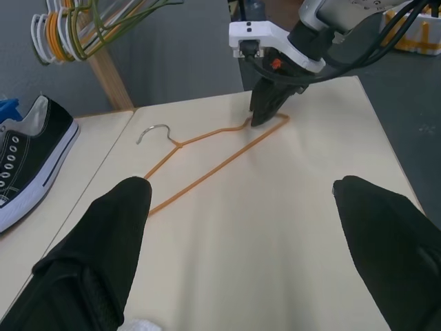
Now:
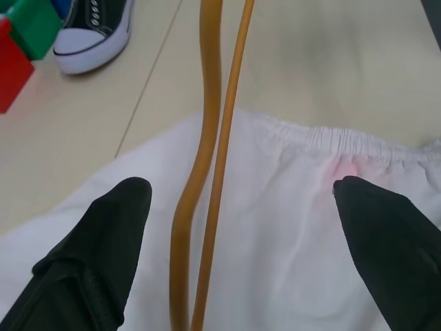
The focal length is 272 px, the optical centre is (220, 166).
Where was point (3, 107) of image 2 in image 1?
out of view
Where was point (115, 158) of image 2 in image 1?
out of view
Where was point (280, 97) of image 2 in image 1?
[190, 289]
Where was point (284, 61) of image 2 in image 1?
[207, 222]
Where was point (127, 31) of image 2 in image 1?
[43, 185]
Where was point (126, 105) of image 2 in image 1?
[2, 300]
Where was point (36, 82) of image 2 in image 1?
out of view
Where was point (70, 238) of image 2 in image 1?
on the gripper
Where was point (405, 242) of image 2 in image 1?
on the gripper
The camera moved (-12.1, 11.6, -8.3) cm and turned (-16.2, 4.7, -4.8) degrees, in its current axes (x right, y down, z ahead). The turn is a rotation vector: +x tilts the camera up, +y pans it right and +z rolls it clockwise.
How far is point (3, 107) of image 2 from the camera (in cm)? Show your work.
Same point in image 1: out of view, so can't triangulate
Depth ≈ 37.0 cm
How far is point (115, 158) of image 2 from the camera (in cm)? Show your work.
Same point in image 1: out of view, so can't triangulate
Depth ≈ 30.5 cm
